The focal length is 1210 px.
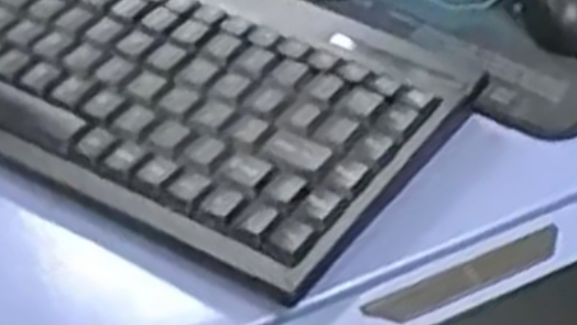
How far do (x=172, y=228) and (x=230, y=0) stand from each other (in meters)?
0.142

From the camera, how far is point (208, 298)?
47.1 centimetres

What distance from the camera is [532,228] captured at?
0.493 meters

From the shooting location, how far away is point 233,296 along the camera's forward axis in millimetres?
471

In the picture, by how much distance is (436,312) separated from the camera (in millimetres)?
464

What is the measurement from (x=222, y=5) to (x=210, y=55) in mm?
36

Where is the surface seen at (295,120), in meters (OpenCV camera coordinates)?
(0.003, -0.018, 0.512)

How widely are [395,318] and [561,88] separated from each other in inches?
6.13

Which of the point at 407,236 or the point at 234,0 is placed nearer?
the point at 407,236

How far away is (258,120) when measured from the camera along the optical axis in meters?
0.516

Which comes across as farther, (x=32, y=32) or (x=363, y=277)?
(x=32, y=32)

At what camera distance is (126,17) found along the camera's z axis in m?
0.577

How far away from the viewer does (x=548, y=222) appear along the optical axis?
494 mm

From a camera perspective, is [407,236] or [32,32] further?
[32,32]

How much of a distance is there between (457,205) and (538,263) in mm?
44

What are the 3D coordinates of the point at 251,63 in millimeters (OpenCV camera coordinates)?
(-16, -44, 542)

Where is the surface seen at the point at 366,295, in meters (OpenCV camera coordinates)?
(0.030, 0.051, 0.471)

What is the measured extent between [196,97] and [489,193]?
0.133 metres

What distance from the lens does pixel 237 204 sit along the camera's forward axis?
485 mm

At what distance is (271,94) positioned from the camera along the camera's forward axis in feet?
1.726

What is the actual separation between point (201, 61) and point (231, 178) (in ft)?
0.250
